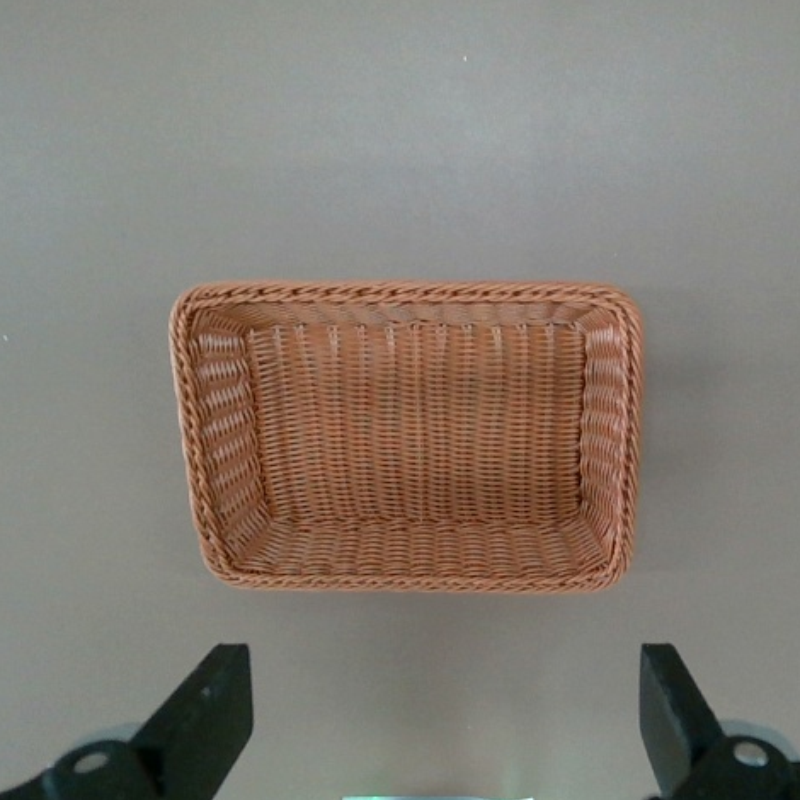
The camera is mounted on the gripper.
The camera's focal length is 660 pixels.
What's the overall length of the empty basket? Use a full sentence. The object referred to as the empty basket is roughly 338 mm long.
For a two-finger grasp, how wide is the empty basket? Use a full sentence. The empty basket is roughly 237 mm across.
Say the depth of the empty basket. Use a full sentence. The empty basket has a depth from the camera of 467 mm.
